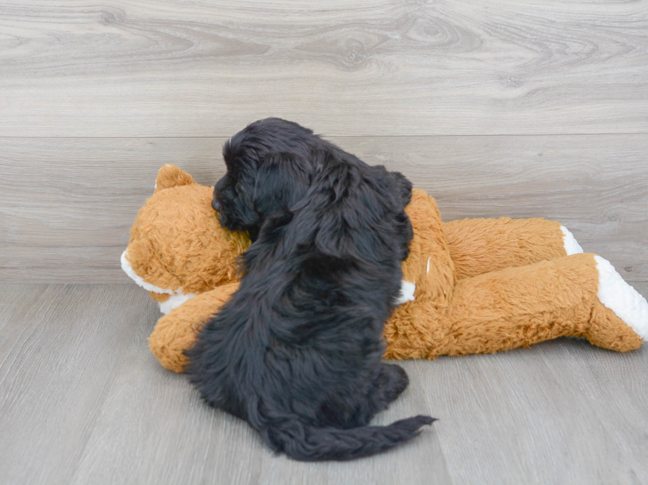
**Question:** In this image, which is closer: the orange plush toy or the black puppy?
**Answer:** The black puppy

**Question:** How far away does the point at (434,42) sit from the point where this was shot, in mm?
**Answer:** 936 millimeters

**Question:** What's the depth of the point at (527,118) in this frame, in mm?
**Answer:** 968 millimeters

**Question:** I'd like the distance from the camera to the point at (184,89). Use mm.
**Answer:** 948 millimeters

